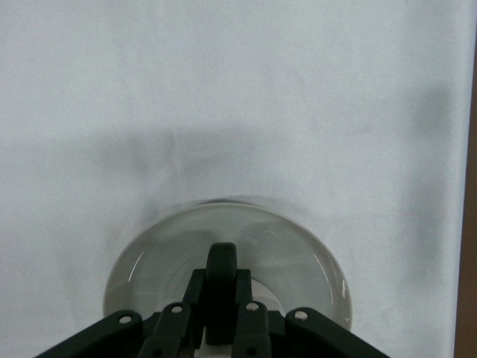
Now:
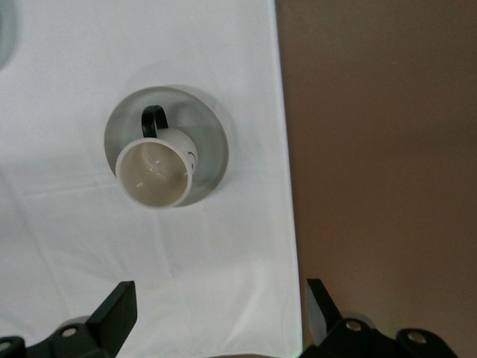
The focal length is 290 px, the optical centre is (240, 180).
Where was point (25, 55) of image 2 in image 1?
out of view
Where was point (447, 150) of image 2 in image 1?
out of view
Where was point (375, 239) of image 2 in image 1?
out of view
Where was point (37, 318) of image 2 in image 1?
out of view
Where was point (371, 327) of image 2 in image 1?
on the gripper
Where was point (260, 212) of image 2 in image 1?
out of view
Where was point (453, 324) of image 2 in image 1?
out of view
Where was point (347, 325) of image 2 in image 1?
on the gripper
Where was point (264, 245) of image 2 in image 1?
out of view
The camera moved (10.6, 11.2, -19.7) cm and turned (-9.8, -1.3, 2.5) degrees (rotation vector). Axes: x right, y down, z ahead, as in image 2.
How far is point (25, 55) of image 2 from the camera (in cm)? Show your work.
In image 1: out of view, so can't triangulate
Depth ≈ 39.4 cm
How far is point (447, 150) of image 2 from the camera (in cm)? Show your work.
In image 1: out of view, so can't triangulate
Depth ≈ 42.7 cm
